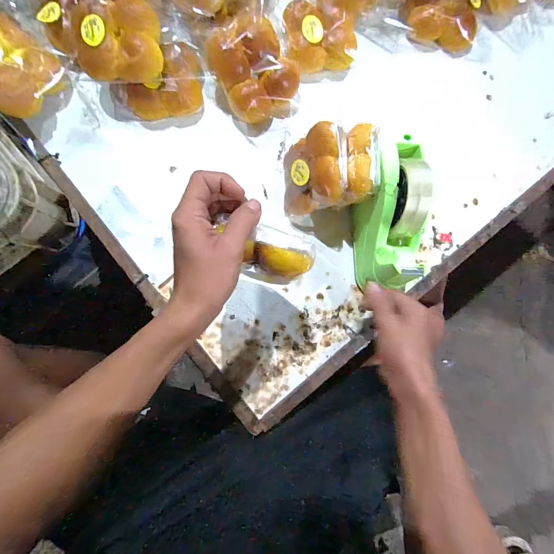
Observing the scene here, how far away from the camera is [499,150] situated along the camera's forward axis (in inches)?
19.86

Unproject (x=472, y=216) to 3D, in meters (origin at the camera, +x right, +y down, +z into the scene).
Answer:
(0.305, -0.095, 0.482)

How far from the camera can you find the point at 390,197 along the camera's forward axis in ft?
1.218

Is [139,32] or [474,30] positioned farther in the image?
[474,30]

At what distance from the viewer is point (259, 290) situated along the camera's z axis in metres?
0.446

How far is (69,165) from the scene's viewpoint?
1.395 ft

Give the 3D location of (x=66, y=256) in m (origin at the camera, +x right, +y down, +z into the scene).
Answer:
(-0.314, -0.030, 0.461)

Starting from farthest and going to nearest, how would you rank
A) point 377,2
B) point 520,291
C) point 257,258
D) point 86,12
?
point 520,291
point 377,2
point 86,12
point 257,258

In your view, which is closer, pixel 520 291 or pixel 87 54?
pixel 87 54

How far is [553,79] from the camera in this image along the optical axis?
0.519 meters

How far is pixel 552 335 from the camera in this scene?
33.17 inches

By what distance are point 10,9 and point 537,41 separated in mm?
792

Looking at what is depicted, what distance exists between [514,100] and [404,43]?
207 millimetres

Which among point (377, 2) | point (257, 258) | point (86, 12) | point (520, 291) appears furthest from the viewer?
point (520, 291)

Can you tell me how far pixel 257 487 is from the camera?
0.403m

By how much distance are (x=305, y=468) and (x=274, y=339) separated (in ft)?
0.575

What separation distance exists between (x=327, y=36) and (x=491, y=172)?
0.331 metres

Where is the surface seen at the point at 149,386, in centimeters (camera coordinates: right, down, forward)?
(-10.7, 9.1, 25.8)

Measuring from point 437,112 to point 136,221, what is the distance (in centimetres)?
50.1

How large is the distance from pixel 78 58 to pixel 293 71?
27.5cm

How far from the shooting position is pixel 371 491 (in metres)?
0.387

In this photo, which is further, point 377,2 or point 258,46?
point 377,2

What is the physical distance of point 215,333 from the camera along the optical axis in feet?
1.435
